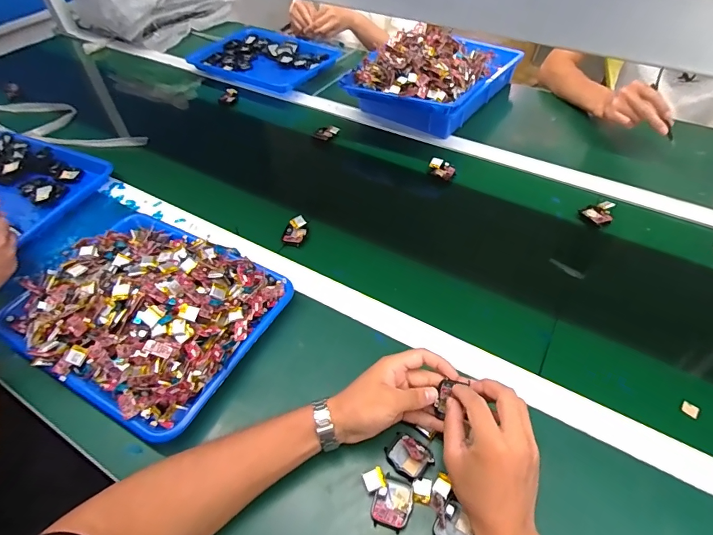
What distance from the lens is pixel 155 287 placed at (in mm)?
516

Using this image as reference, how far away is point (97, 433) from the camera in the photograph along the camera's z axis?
0.527 metres

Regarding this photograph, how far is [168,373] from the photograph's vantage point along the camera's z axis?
19.54 inches

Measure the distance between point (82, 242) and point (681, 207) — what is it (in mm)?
921

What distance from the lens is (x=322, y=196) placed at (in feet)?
3.300

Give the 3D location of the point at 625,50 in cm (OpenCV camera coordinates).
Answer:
(16.8, -13.6, 25.4)

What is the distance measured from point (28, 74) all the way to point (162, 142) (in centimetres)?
34.5

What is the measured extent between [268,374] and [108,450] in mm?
227

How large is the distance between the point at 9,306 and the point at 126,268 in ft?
0.550

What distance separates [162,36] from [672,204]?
1.260 metres

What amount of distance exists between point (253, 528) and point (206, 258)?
331mm

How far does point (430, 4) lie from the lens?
29.3 centimetres

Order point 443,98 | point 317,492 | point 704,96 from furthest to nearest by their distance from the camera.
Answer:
point 704,96 > point 443,98 > point 317,492

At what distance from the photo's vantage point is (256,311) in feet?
1.796

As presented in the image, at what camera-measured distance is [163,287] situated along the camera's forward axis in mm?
517

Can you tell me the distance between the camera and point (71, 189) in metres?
0.753

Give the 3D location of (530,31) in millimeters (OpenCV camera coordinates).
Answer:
(116, -157, 272)

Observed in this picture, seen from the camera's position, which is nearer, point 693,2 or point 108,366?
point 693,2

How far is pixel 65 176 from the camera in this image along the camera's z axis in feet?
2.528

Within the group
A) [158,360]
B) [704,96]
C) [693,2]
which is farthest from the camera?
[704,96]

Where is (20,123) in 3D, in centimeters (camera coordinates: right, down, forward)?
(-73.4, -31.4, 93.1)

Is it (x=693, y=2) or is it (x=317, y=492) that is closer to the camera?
(x=693, y=2)

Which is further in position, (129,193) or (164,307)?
(129,193)
